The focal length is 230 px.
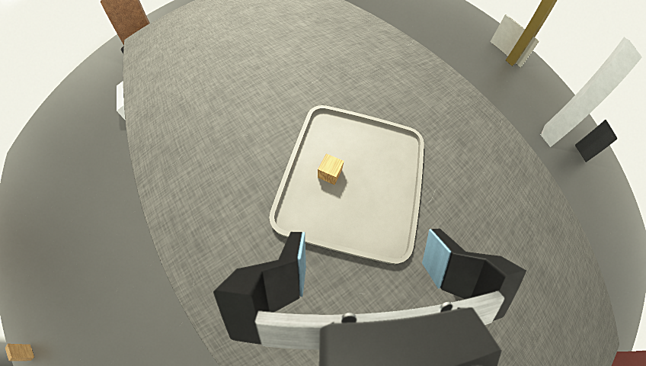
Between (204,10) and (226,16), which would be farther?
(204,10)

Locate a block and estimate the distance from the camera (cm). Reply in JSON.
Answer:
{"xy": [330, 168], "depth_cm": 29.0}

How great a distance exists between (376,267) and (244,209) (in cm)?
18.7

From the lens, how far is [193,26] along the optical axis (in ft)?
1.657

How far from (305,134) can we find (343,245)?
17.0 cm

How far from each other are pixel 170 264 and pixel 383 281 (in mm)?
287

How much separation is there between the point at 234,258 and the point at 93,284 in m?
1.622

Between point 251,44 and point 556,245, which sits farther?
point 251,44

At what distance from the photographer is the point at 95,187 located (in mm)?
1138

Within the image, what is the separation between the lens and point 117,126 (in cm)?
135.9

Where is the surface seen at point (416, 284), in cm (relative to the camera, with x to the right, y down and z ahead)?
(11.9, 13.0, 26.0)

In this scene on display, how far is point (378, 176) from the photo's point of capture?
1.038 feet

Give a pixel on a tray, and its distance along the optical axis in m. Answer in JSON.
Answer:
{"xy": [361, 191], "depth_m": 0.307}

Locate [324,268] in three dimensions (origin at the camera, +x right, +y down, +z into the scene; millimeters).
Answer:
(1, 104, 268)

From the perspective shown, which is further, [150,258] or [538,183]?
[150,258]

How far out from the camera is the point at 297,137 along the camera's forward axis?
34.2 centimetres

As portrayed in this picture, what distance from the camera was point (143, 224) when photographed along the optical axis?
1066mm

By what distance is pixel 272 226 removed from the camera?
27.6 centimetres

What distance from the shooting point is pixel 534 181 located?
0.327m
